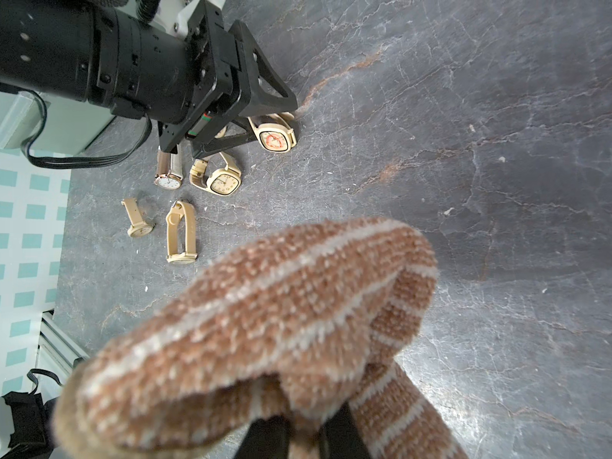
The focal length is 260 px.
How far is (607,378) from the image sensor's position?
159 mm

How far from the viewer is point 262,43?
300 mm

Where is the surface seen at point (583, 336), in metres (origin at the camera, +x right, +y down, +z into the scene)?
(0.172, 0.061, 0.164)

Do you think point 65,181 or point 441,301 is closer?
point 441,301

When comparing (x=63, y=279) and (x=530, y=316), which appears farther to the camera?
(x=63, y=279)

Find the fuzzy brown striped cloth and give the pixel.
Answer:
(257, 317)

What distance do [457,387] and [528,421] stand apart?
41mm

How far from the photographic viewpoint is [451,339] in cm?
19.7

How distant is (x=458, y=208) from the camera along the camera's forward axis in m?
0.20

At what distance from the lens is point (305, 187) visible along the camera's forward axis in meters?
0.26

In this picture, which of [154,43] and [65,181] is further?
[65,181]

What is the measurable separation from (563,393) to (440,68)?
0.23 metres

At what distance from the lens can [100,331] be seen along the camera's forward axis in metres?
0.46

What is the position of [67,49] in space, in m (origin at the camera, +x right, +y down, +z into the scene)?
(-0.130, -0.091, 0.136)

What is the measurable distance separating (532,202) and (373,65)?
0.16 m

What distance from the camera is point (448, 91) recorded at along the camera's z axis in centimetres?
20.4

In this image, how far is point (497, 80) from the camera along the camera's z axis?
189 millimetres

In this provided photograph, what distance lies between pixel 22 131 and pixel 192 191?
1.071 feet
